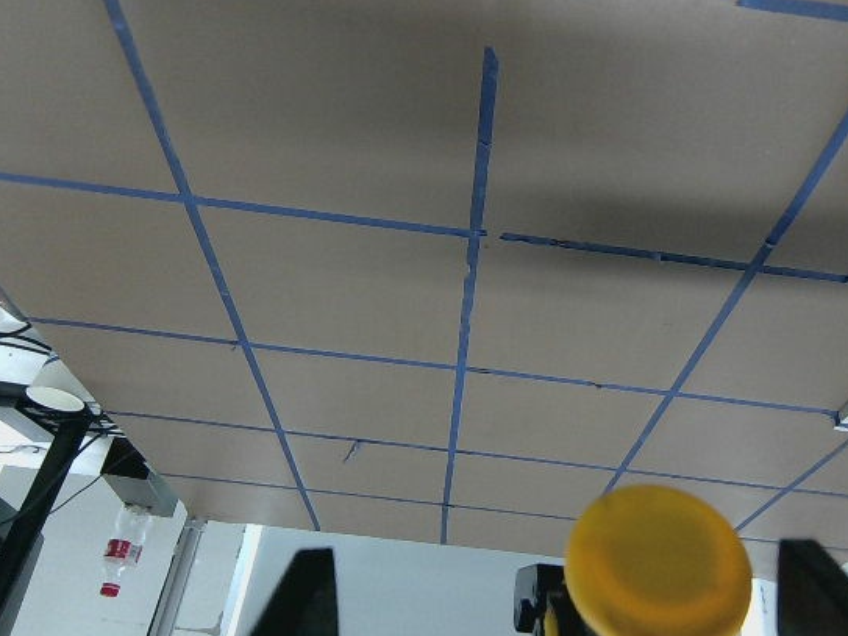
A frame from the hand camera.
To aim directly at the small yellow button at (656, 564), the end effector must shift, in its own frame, down.
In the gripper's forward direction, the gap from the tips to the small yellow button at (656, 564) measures 56 mm.
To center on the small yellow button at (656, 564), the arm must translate right.
